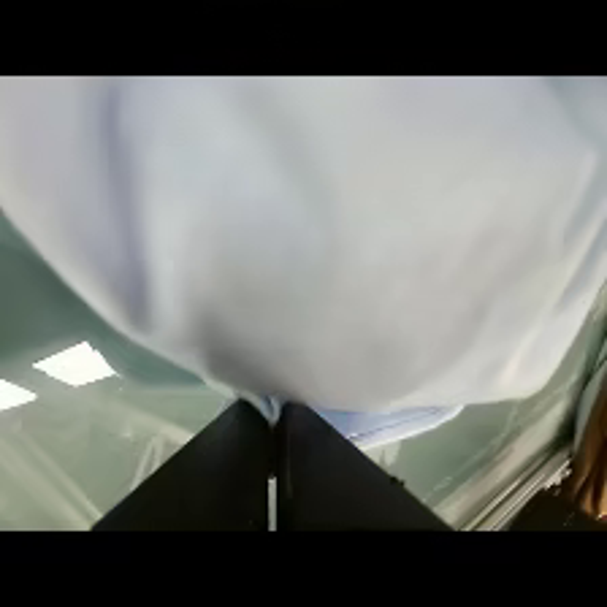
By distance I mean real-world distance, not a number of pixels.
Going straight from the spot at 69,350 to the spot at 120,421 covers 0.030 m.
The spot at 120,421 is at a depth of 0.177 m.
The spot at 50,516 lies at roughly 0.173 m from the camera.
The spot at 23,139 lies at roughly 0.129 m from the camera.
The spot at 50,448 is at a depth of 0.164 m.
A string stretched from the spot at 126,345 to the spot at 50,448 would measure 0.032 m.
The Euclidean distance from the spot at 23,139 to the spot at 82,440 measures 0.079 m.
